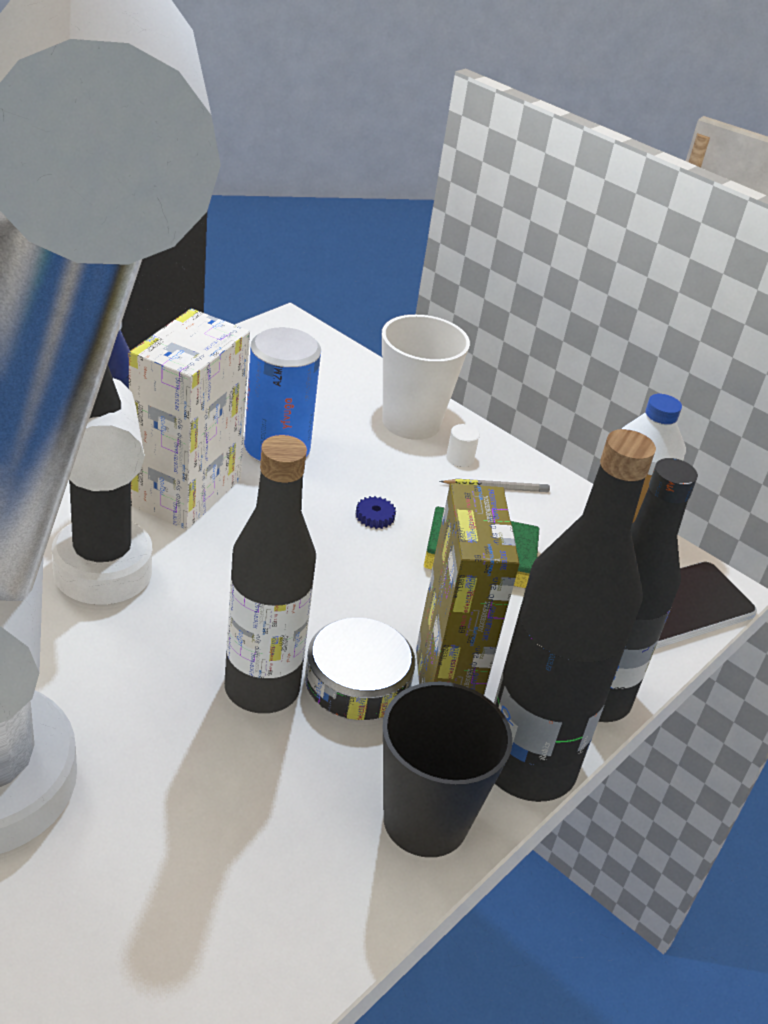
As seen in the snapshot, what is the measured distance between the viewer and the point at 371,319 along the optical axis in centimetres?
323.7

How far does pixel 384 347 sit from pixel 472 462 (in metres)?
0.146

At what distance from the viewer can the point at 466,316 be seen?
61.86 inches

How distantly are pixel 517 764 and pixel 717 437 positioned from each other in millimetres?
665

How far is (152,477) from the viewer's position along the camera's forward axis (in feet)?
3.395

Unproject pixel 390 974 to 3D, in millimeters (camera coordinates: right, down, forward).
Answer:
(4, 297, 752)

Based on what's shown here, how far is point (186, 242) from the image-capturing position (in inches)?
57.09

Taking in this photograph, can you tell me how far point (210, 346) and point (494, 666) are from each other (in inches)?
14.11

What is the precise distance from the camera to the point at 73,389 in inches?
23.44

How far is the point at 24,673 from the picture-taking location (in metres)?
0.685

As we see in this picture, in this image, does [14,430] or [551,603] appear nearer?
[14,430]

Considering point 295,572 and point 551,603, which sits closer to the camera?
point 551,603

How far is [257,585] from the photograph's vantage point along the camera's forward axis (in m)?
0.817

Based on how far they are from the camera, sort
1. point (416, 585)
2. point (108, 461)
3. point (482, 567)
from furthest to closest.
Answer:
point (416, 585) > point (108, 461) > point (482, 567)

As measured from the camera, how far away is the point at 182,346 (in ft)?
3.223

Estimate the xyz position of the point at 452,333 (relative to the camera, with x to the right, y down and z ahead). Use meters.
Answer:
(0.070, -0.182, 1.195)

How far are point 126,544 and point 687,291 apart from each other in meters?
0.721
